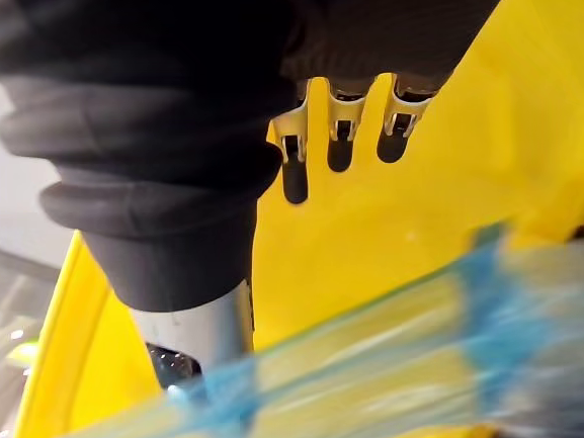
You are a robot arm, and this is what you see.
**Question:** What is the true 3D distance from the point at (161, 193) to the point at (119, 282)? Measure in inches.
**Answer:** Around 1.0 in

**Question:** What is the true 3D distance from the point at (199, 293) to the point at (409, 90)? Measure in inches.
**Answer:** Around 4.0 in

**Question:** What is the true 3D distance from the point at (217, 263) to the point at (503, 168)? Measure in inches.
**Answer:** Around 9.2 in

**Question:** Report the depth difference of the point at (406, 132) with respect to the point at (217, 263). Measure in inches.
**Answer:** Around 3.1 in

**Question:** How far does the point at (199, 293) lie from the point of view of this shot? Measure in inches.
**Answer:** Around 2.5 in

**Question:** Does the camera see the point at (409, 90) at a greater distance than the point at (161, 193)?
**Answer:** Yes

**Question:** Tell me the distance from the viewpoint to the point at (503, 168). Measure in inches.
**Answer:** Around 8.6 in

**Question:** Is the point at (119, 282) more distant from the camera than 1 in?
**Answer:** Yes

